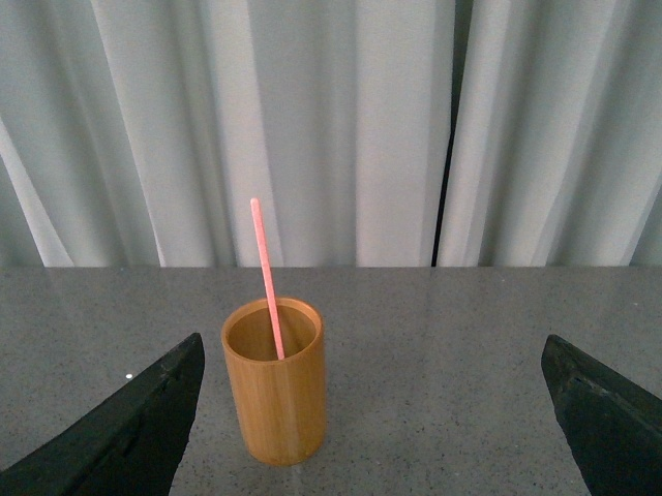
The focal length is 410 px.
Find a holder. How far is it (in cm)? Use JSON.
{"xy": [276, 383], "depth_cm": 30.7}
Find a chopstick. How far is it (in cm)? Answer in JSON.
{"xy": [266, 275], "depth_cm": 35.5}
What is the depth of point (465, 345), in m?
0.49
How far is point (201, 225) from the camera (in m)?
0.63
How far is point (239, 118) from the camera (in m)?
0.53
